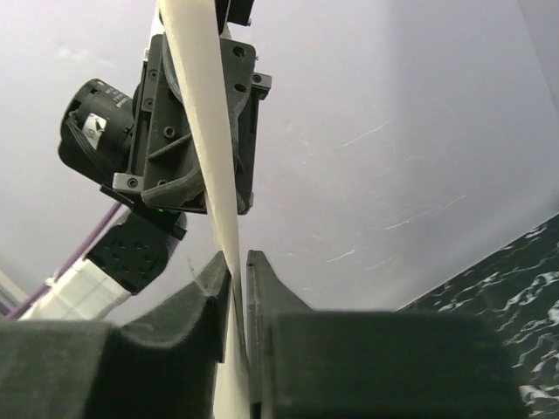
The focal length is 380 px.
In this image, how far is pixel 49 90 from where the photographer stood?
0.597 meters

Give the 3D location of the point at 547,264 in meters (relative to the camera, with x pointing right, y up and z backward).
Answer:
(0.446, -0.093, -0.653)

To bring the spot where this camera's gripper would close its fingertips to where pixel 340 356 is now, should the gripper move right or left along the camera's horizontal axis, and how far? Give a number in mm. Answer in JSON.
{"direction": "right", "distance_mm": 22}

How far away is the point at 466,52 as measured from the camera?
0.664 m

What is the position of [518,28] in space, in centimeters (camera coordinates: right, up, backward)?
(40.4, 30.8, -66.4)

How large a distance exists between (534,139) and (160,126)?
75.8 centimetres

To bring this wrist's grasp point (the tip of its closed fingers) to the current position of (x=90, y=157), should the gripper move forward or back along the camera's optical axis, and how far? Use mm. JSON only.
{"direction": "forward", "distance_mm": 132}

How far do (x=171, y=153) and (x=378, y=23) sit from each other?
1.808 feet

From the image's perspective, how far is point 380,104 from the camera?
0.671 metres

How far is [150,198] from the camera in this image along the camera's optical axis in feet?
0.631

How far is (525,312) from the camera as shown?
604 millimetres

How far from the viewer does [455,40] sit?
655 mm

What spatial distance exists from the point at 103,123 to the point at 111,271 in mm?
123

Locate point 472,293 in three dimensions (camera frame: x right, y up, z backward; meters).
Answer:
(0.342, -0.150, -0.688)

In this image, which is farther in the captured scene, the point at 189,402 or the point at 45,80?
the point at 45,80

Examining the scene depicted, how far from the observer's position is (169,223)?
0.974 feet

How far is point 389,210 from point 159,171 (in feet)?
1.971

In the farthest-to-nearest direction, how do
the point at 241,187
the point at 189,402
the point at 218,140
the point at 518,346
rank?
the point at 518,346
the point at 241,187
the point at 218,140
the point at 189,402

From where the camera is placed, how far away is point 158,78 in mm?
211

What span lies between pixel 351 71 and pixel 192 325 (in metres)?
0.642

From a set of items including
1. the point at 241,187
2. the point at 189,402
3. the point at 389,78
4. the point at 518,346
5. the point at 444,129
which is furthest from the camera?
the point at 444,129

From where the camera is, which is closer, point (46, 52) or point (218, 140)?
point (218, 140)

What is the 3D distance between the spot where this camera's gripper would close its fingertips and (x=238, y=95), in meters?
0.095

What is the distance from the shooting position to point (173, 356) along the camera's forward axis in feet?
0.173

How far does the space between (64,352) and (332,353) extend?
23 millimetres

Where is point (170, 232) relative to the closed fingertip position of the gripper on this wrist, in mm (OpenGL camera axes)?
(-70, 1, -149)
